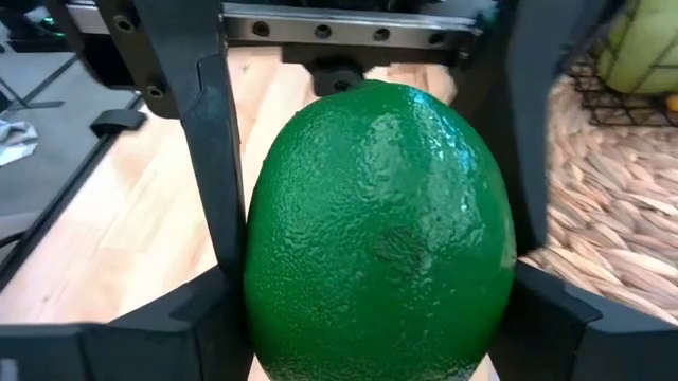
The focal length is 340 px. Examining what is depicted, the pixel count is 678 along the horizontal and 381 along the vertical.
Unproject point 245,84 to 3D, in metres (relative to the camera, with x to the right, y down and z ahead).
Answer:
(-0.111, -0.132, 0.417)

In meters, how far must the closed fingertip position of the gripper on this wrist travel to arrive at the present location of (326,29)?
0.075

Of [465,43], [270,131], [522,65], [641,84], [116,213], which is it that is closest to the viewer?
[522,65]

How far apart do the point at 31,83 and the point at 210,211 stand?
2.783 meters

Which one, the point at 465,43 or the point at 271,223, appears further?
the point at 465,43

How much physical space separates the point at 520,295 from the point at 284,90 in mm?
369

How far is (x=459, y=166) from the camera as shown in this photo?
67 millimetres

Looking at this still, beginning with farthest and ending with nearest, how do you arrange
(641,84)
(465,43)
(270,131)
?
(270,131) > (641,84) > (465,43)

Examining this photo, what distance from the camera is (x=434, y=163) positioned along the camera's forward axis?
6.5 centimetres

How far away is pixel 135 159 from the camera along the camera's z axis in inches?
13.69

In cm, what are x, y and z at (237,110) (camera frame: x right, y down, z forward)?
(-11.0, -9.2, 38.4)

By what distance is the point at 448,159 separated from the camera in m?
0.067

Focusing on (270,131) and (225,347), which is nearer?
(225,347)

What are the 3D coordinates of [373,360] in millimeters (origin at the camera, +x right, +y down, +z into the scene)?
(7, 33, 67)

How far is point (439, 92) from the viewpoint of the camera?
0.370 metres

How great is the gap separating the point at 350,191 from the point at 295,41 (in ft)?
0.264

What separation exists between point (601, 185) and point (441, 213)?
0.272m

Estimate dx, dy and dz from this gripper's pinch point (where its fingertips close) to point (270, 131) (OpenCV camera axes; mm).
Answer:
(-79, -81, 245)

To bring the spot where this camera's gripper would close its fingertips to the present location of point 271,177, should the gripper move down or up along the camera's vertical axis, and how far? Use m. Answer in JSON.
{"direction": "up", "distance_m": 0.022}

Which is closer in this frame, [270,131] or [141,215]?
[141,215]

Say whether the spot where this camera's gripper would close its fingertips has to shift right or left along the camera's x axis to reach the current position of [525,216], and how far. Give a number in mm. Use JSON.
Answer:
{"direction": "right", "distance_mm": 36}

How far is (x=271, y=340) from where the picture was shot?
72mm

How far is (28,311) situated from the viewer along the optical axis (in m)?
0.252

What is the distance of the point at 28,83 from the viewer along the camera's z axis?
2.071 meters

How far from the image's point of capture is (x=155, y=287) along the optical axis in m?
0.255

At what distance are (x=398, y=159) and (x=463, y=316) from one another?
3.3 centimetres

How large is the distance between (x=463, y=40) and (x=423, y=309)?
0.323ft
